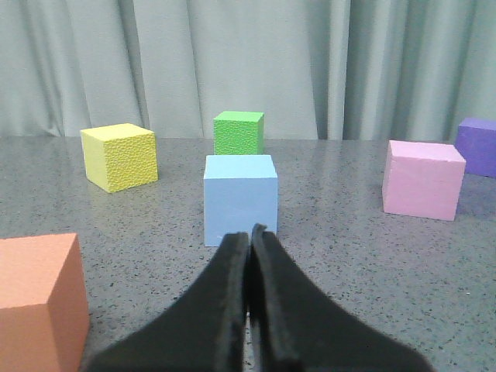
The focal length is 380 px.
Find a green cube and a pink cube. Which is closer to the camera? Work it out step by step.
Green cube: pixel (238, 129), depth ≈ 50.3 cm
Pink cube: pixel (422, 172), depth ≈ 35.5 cm
Compare the depths: 35.5 < 50.3
Answer: pink cube
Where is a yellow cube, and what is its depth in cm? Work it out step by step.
Pixel: (119, 153)
Edge pixels: (84, 162), (155, 152)
Apparent size = sqrt((155 - 84)^2 + (162 - 152)^2) = 72 px
Real size ≈ 8.3 cm
Distance = focal length * real size / apparent size = 380 * 8.3 / 72 = 43.8 cm
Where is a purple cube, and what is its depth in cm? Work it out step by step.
Pixel: (476, 139)
Edge pixels: (475, 118), (475, 173)
Apparent size = 173 - 118 = 55 px
Real size ≈ 7.4 cm
Distance = focal length * real size / apparent size = 380 * 7.4 / 55 = 51.1 cm
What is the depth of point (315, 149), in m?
0.591
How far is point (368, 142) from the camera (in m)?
0.636
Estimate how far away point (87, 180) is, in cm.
45.5
